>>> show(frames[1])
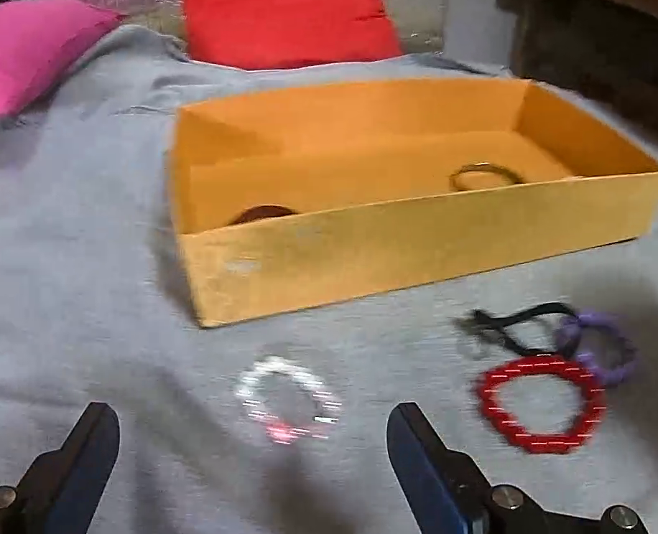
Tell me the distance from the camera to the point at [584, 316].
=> 23.1 centimetres
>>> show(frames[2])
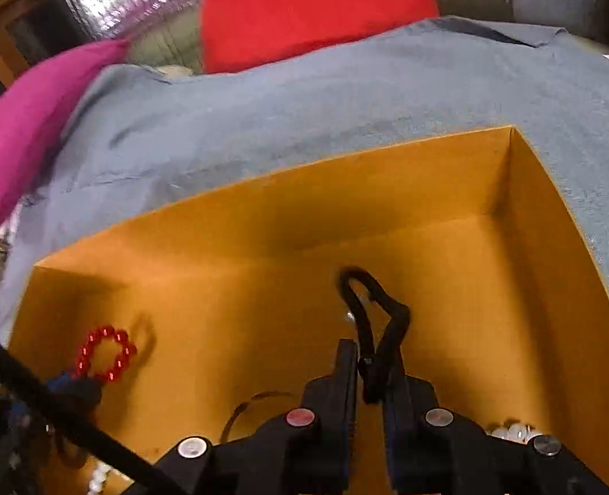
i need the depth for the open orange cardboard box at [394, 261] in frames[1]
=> 23.9 centimetres
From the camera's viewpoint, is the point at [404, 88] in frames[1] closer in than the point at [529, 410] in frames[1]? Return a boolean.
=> false
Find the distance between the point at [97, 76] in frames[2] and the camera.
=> 43.6 centimetres
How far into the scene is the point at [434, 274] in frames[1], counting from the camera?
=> 25.5 centimetres
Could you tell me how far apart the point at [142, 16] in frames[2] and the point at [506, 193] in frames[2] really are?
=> 88.2 centimetres
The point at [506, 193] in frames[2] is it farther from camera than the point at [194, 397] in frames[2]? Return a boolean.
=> false
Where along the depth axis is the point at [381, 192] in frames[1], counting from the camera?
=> 33.7 centimetres
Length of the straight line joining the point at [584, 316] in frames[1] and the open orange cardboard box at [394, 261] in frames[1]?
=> 12.2 centimetres
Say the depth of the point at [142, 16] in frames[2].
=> 64.4 centimetres
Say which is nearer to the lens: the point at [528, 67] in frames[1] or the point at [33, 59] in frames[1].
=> the point at [33, 59] in frames[1]
